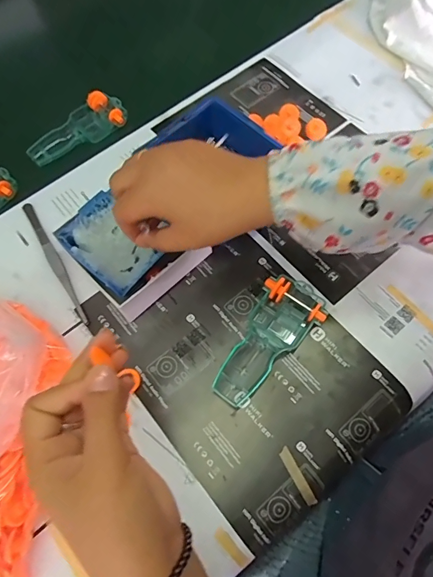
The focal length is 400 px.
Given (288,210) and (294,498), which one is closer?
(288,210)

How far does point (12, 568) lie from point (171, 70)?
3.646 feet

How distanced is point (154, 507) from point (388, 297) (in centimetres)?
27.2

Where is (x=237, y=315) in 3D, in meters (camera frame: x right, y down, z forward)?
(0.019, 0.026, 0.374)

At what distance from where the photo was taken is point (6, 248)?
41.1cm

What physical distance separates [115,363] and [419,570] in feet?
0.637

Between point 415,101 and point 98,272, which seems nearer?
point 98,272

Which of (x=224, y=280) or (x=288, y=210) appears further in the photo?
(x=224, y=280)

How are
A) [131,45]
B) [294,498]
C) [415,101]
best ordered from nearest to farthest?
[294,498], [415,101], [131,45]

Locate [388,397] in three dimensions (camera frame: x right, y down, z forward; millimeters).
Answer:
(146, 93, 339)

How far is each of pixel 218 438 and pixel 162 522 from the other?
0.369 ft

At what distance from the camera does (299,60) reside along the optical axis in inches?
19.66

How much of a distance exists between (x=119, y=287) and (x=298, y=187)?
0.577 feet

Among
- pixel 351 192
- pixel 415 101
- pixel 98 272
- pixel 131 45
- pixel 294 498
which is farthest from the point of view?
pixel 131 45

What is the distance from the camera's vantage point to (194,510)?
1.008 feet

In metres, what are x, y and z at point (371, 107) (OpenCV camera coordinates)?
(0.183, -0.214, 0.472)

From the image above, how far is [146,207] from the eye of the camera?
11.43 inches

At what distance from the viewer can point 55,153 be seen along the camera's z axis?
1.553 feet

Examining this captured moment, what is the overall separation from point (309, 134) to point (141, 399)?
335 millimetres

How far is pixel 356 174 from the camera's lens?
0.875 feet

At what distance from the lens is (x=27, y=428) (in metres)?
0.228

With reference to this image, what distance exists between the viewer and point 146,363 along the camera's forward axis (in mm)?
358

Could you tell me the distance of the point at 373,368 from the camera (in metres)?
0.349
